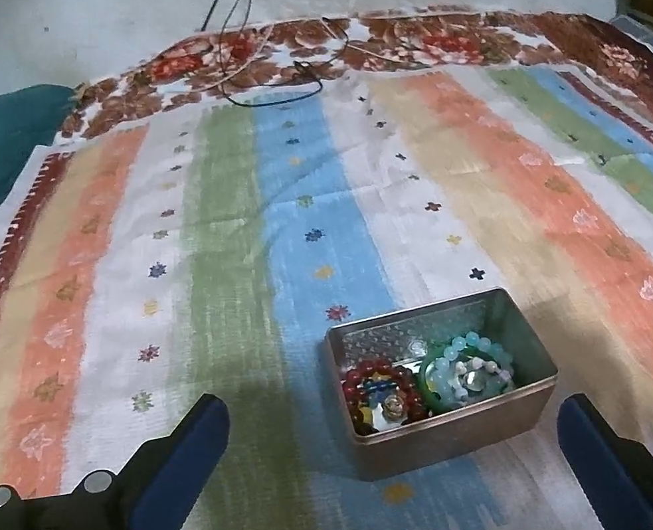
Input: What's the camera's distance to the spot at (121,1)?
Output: 81.8 cm
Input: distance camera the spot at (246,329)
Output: 37.1 cm
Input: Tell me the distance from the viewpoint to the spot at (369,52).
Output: 87.4 cm
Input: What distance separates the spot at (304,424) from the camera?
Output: 29.4 cm
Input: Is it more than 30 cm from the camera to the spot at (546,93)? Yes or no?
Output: Yes
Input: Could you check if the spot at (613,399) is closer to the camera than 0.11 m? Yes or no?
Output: No
